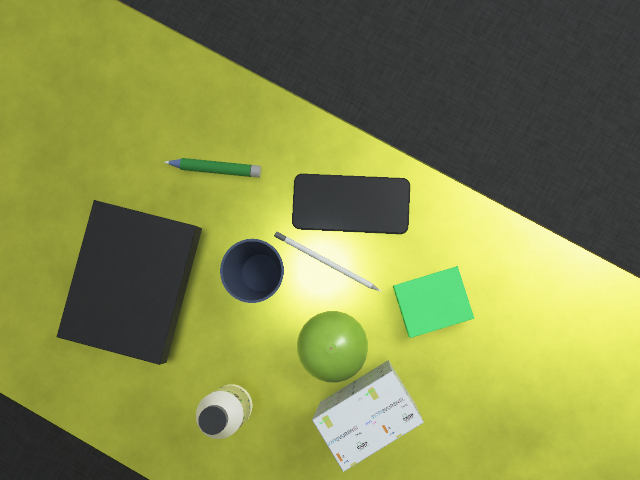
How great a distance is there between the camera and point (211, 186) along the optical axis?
41.14 inches

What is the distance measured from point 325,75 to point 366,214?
3.051 ft

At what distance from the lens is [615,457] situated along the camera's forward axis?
995 millimetres

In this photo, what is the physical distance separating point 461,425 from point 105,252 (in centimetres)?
47.3

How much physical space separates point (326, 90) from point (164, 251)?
0.968 m

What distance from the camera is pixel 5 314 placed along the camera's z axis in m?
1.048

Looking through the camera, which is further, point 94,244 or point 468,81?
point 468,81

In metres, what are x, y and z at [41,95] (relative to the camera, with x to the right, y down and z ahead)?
(-0.351, -0.182, 1.065)

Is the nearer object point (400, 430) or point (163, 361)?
point (400, 430)

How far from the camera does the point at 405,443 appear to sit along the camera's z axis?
1010mm

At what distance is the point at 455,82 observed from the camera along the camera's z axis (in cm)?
187.2

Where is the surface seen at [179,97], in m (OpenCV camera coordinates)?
(-0.175, -0.178, 1.055)

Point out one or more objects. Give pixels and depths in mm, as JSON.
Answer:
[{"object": "bottle", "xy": [223, 411], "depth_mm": 901}, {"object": "box", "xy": [366, 416], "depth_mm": 862}]

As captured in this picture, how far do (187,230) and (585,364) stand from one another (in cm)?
50.0

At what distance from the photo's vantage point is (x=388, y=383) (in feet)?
2.831

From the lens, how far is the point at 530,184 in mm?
1847

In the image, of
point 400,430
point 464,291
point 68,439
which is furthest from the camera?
point 68,439

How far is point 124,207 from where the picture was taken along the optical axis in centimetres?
104.9
